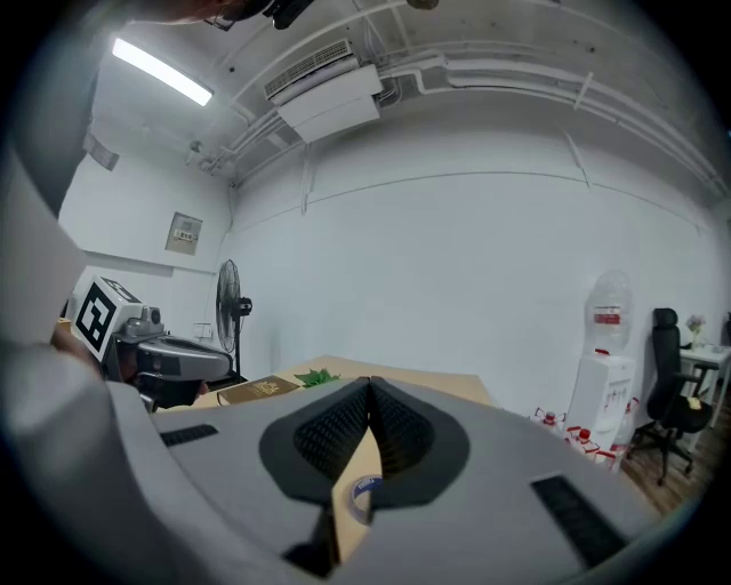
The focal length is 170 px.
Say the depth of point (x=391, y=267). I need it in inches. About 47.1 inches.
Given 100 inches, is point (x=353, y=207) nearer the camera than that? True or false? True.
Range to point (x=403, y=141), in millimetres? About 1278 millimetres.
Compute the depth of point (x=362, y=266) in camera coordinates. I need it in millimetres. About 1287 millimetres.
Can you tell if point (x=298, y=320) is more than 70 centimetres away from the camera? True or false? True.
